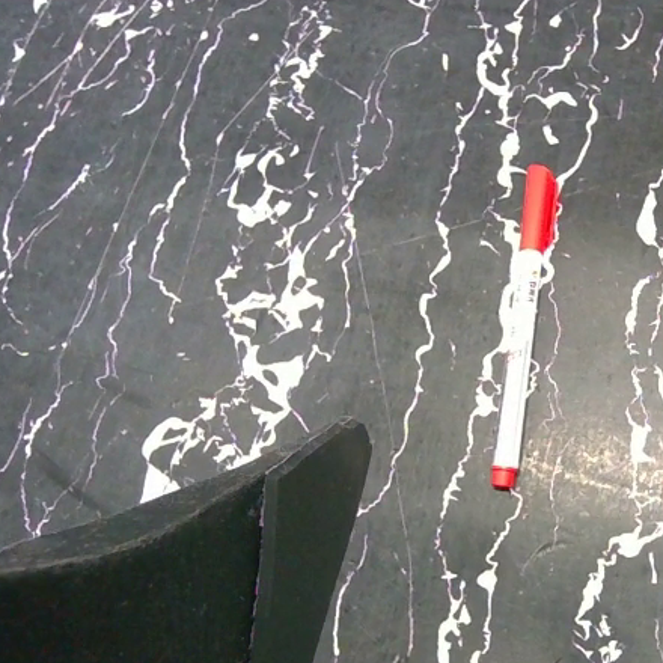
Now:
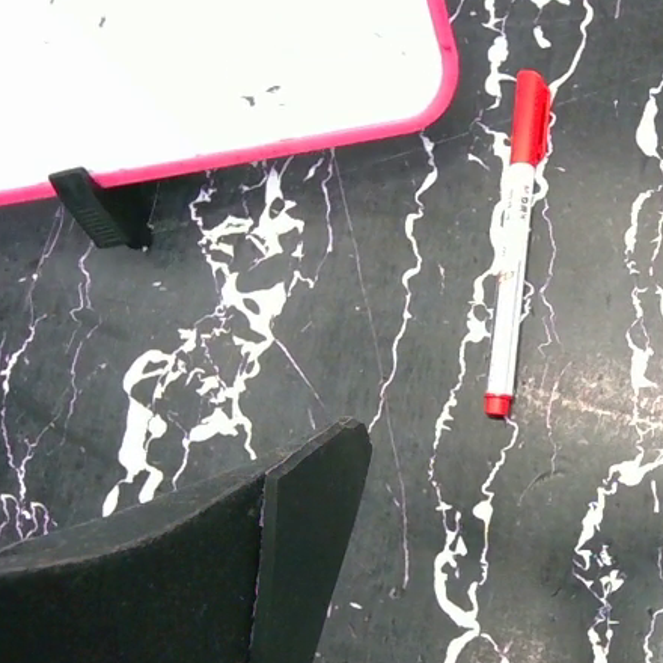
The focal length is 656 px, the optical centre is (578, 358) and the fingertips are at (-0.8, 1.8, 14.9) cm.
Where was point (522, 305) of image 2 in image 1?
[528, 382]
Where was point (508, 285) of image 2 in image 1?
[516, 363]
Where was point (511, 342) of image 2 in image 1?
[517, 417]
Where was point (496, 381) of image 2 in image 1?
[502, 454]
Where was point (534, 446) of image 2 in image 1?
[537, 518]
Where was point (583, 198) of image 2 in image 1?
[587, 282]
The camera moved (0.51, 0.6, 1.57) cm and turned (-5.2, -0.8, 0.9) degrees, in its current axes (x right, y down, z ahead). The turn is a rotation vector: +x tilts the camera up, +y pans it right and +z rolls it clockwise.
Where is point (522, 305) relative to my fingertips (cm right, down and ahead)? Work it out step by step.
In image 1: (528, 382)
Lens distortion: small
With the camera's turn undone = (528, 382) rotated by (5.2, 0.8, -0.9) degrees = (537, 323)
Shift in y = 323 - 305 = 18 px
Pixels from centre = 323 - 358 = -35 px
Depth = (focal length * move down - pixels from centre * move ahead) / shift = (656 * 0.6 - (-35) * 1.57) / 18 = (393.6 - (-54.95)) / 18 = 448.55 / 18 = 24.9 cm
Right of the camera = (x - centre x) * depth / focal length = (522 - 578) * 24.9 / 656 = -2.1 cm
Down from the camera = (y - centre y) * depth / focal length = (305 - 358) * 24.9 / 656 = -2.0 cm
From the fingertips = (right, down, depth) - fingertips = (-2.1, -2.0, 24.9) - (-0.8, 1.8, 14.9) = (-1.3, -3.8, 10.0) cm
If I closed now, would that point be between the fingertips? no
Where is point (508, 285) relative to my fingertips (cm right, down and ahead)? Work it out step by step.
In image 1: (516, 363)
Lens distortion: small
With the camera's turn undone = (516, 363) rotated by (5.2, 0.8, -0.9) degrees = (525, 304)
Shift in y = 304 - 285 = 19 px
Pixels from centre = 304 - 358 = -54 px
Depth = (focal length * move down - pixels from centre * move ahead) / shift = (656 * 0.6 - (-54) * 1.57) / 19 = (393.6 - (-84.78)) / 19 = 478.38 / 19 = 25.2 cm
Right of the camera = (x - centre x) * depth / focal length = (508 - 578) * 25.2 / 656 = -2.7 cm
Down from the camera = (y - centre y) * depth / focal length = (285 - 358) * 25.2 / 656 = -2.8 cm
From the fingertips = (right, down, depth) - fingertips = (-2.7, -2.8, 25.2) - (-0.8, 1.8, 14.9) = (-1.9, -4.6, 10.3) cm
If I closed now, would that point be between the fingertips? no
